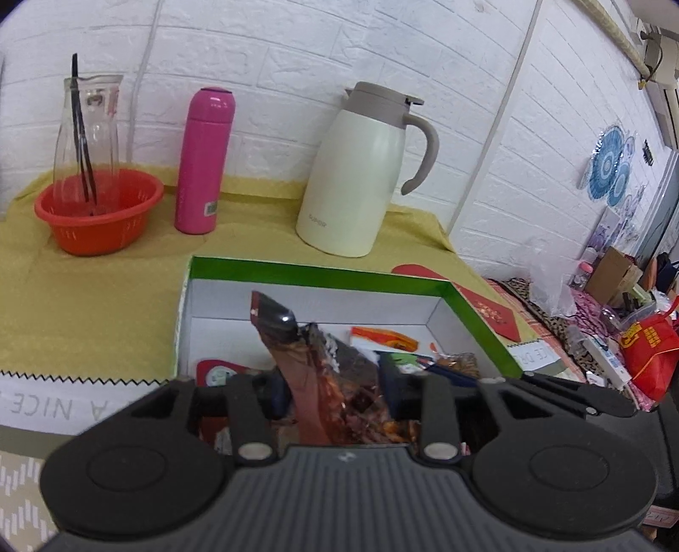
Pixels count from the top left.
Q: How much distance separates the camera from the surface at (244, 307) in mm? No need to be exact.
A: 285 mm.
Q: From where the camera is, is the surface at (408, 196) the more distant one compared to the surface at (562, 267)?
A: No.
Q: What's the range from the camera to the surface at (552, 183) in mm? No need to be exact.
A: 766 mm.
Q: Could you check which is nearer to the camera, the surface at (490, 180) or the surface at (232, 335)?
A: The surface at (232, 335).
Q: distance camera the surface at (210, 276)
Report lengths in mm. No need to be exact.
A: 255 mm.
